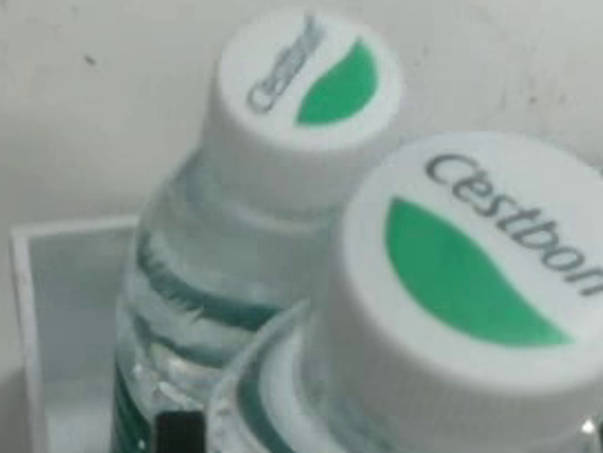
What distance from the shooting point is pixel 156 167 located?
0.46m

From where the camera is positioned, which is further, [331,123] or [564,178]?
[331,123]

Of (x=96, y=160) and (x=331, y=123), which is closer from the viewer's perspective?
(x=331, y=123)

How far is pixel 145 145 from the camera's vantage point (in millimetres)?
461

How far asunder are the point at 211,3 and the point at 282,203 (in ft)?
0.94

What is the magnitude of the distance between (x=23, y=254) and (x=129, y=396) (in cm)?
6.3

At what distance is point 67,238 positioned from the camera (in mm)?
342

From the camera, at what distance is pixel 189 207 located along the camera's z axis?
9.67 inches

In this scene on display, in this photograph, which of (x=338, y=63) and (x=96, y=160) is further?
(x=96, y=160)

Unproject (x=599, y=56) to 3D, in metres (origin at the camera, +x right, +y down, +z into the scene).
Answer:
(0.107, -0.061, 0.503)

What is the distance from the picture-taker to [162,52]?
0.48 metres

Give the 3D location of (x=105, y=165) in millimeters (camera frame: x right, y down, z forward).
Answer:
(-67, -21, 454)

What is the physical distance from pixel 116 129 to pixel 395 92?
253 millimetres

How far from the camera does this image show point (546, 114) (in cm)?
48.5

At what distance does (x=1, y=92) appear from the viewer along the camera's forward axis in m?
0.47

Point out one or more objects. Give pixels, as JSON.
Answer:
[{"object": "held water bottle", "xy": [440, 438]}, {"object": "white box wall", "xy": [43, 349]}]

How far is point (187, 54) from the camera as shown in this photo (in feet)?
1.59

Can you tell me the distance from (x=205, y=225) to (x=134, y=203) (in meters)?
0.21
